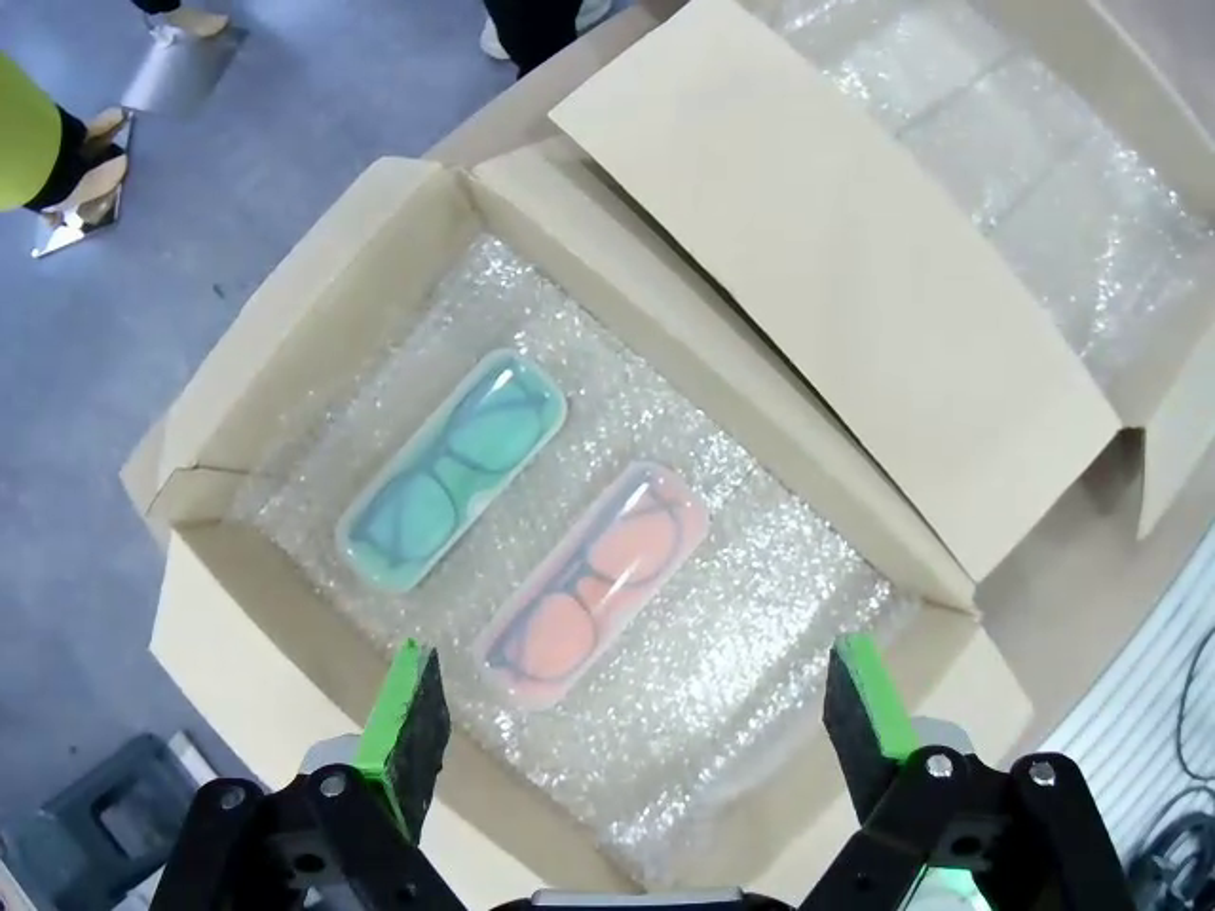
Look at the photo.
Operator: I need the width of the mint case at pixel x=454, y=473. Roughly is fine.
Robot: 6 centimeters
Operator: what depth is the pink case at pixel x=593, y=587 at
Roughly is fine.
Robot: 41 centimeters
Operator: Length of the mint case at pixel x=454, y=473 (longest side)? Roughly is fine.
Robot: 17 centimeters
Operator: Compute the depth of the mint case at pixel x=454, y=473 in camera coordinates. Roughly is fine.
Robot: 42 centimeters
